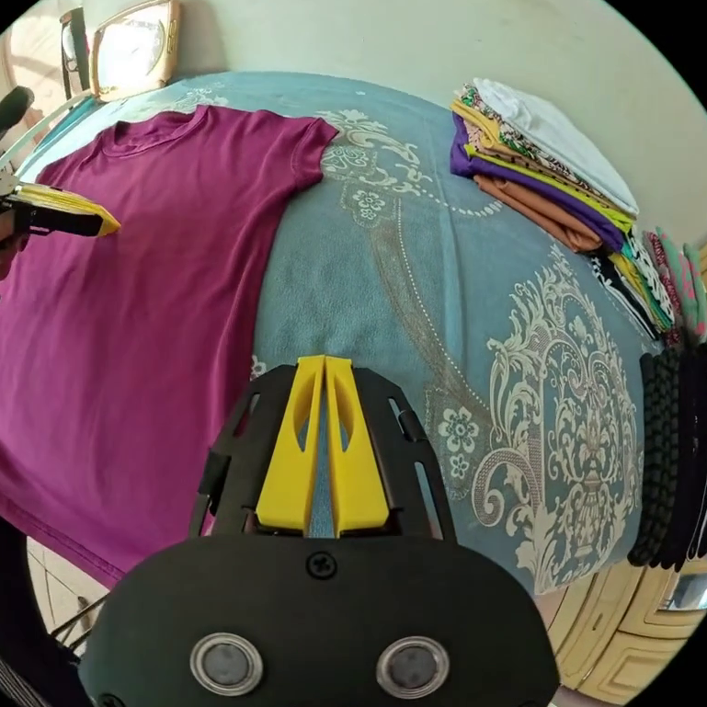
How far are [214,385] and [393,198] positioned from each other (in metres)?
0.257

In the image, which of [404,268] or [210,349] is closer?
[210,349]

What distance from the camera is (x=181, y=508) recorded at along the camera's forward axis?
0.389 feet

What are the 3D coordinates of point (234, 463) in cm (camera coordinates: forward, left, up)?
(6.5, 3.4, -3.2)

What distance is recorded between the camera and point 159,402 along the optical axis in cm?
13.8

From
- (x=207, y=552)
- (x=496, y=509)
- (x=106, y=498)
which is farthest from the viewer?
(x=496, y=509)

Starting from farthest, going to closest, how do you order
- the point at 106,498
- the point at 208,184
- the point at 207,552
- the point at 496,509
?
the point at 208,184 > the point at 496,509 > the point at 106,498 > the point at 207,552

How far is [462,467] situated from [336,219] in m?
0.232

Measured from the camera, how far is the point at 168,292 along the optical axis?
0.542 ft

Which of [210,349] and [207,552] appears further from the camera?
[210,349]

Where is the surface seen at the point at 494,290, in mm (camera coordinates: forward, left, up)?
(234, -140, 62)

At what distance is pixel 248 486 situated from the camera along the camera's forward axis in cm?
6.0

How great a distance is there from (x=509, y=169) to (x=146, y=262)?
43.7cm

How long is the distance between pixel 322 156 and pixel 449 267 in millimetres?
206

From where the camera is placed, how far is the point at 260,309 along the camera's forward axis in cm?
17.5

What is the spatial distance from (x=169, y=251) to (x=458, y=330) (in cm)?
25.5

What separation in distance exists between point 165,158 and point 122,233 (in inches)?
5.54

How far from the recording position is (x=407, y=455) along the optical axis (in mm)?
75

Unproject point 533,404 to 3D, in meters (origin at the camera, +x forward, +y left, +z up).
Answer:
(0.197, -0.162, -0.043)

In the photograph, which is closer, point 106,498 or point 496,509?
point 106,498

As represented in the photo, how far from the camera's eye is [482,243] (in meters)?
0.259

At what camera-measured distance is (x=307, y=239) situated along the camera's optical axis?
0.682ft

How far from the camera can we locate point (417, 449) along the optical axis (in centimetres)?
7.8
